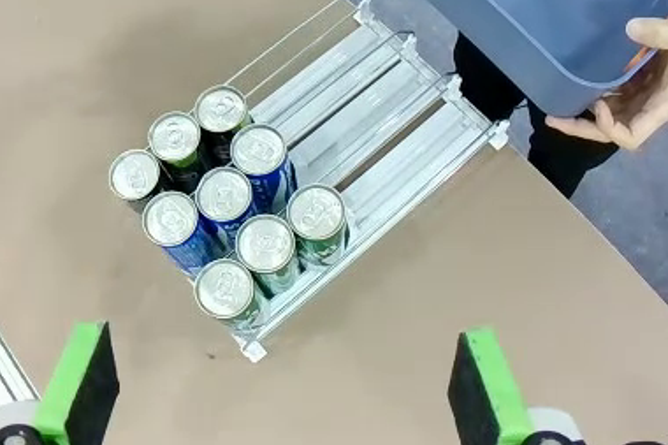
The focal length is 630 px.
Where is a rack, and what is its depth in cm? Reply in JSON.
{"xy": [377, 127], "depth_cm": 71.9}
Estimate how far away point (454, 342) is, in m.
0.627
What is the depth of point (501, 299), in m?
0.637
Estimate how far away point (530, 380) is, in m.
0.601
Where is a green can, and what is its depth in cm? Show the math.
Position in the image: (319, 218)
Endpoints: (290, 225), (347, 225)
Apparent span = 347 − 290 = 57 px
Physical span ≈ 4.9 cm
Depth = focal length × physical span / apparent span = 630 × 4.9 / 57 = 54.2 cm
